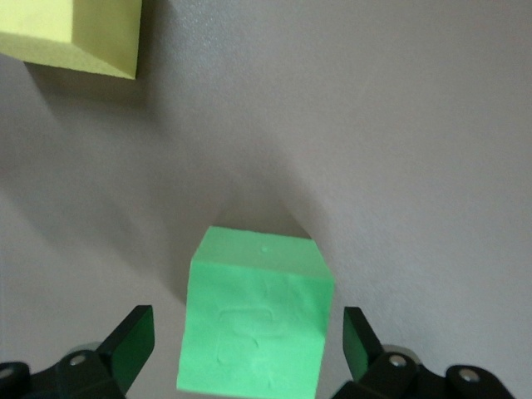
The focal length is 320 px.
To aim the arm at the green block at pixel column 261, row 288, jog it 0 in to the right and 1 in up.
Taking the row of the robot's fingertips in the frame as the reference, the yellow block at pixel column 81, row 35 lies above it.
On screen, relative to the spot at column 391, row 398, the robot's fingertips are higher.
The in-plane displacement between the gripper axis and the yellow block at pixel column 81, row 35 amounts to 2 in to the left and 5 in up.
